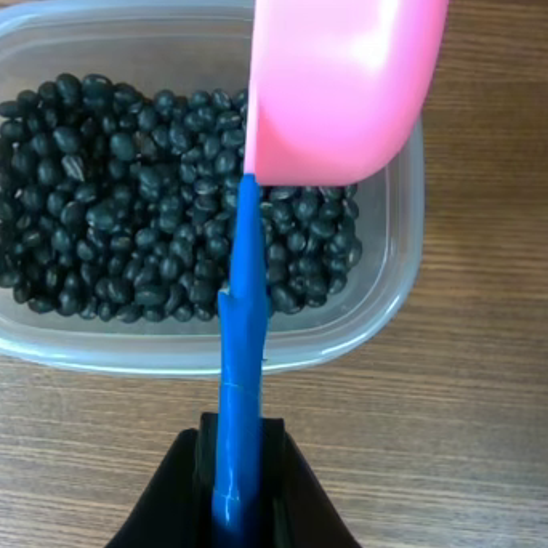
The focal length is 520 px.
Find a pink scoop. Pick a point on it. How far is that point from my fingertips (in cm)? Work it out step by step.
Where the fingertips would meet: pixel (236, 455), depth ≈ 9.5 cm
Pink scoop: pixel (348, 31), depth ≈ 10.5 cm
Forward = object depth - fingertip depth = 10.5 - 9.5 = 1.0 cm
Right of the fingertips ≈ 2.3 cm
Down from the fingertips ≈ -8.2 cm
Distance = √(forward² + right² + down²) = √(1.0² + 2.3² + (-8.2)²) = 8.6 cm
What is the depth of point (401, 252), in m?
0.16
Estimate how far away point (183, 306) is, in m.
0.19
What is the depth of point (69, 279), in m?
0.19
